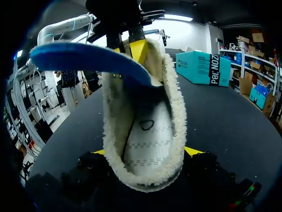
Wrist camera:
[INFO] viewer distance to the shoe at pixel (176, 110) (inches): 3.1
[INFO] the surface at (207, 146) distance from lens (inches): 4.1
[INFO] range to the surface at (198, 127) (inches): 5.4
